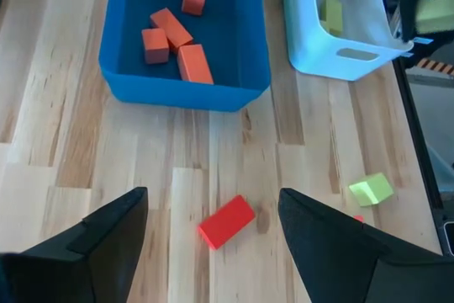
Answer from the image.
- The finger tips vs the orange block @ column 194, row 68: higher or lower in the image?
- lower
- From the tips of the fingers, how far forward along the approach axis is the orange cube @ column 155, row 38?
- 26.8 centimeters
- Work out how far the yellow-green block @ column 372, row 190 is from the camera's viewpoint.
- 33.1 centimeters
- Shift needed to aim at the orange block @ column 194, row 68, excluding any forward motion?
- 1.0 centimeters to the left; 4.0 centimeters up
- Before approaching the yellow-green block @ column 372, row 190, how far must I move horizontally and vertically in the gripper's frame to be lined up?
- 20.8 centimeters to the right; 10.0 centimeters down
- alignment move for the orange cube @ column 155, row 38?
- 5.9 centimeters to the left; 7.5 centimeters up
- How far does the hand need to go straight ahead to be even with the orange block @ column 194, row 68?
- 25.4 centimeters
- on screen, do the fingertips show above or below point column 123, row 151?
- below
